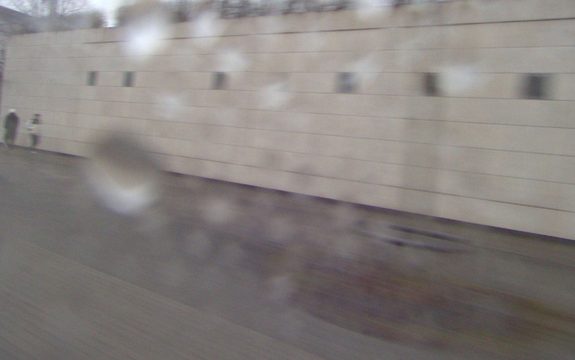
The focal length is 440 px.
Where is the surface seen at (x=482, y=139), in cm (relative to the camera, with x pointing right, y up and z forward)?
(482, 96, 1087)

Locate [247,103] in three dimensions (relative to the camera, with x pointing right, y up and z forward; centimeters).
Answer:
(-133, 244, 1448)

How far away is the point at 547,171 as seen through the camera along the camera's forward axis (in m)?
10.2

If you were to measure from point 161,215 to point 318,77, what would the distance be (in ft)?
23.3

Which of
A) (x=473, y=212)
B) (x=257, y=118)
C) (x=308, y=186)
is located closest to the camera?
(x=473, y=212)

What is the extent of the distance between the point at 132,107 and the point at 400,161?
11046 mm

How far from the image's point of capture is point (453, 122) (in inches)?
442

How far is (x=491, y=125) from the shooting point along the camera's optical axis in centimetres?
1078

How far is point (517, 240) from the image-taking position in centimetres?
969

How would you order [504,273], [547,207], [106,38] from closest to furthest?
[504,273] → [547,207] → [106,38]

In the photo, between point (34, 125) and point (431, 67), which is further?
point (34, 125)

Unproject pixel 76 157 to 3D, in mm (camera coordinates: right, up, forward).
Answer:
(-9378, 956, 19313)

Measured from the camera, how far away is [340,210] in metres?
11.6

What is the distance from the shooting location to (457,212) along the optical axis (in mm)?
11150

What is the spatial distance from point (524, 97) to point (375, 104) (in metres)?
3.66

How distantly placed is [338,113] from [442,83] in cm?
298

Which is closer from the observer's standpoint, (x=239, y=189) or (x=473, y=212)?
(x=473, y=212)

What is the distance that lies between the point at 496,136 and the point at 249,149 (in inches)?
290

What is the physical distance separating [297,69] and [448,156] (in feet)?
17.1

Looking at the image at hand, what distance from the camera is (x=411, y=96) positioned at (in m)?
11.8

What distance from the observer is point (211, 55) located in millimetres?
15348

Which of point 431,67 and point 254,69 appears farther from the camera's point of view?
point 254,69

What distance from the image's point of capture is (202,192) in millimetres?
12042
